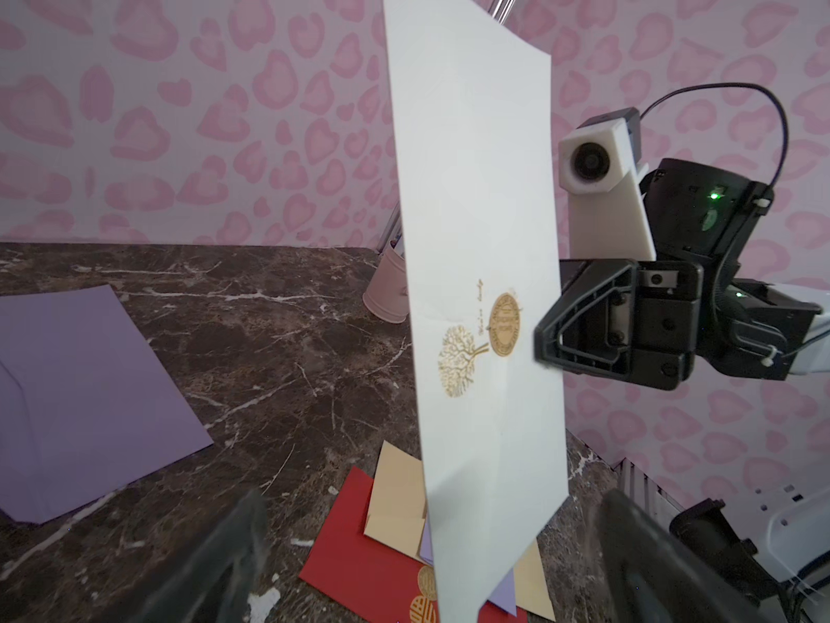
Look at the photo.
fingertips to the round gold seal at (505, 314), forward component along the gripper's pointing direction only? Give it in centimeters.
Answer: 6.8 cm.
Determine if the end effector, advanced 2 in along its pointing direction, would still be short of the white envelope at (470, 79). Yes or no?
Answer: Yes.
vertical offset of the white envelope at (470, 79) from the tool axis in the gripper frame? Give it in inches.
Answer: Up by 4.0 in.
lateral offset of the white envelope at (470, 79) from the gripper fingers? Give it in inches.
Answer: Right by 0.6 in.
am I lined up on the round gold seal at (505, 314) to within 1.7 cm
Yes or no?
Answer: No.
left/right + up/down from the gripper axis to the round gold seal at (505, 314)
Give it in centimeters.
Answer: Right by 3.1 cm, up by 2.0 cm.
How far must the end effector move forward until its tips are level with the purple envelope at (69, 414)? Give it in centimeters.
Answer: 15.1 cm.
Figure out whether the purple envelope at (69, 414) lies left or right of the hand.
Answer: Left.
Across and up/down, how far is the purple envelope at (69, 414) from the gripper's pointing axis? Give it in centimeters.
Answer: Left by 28.9 cm, down by 10.7 cm.
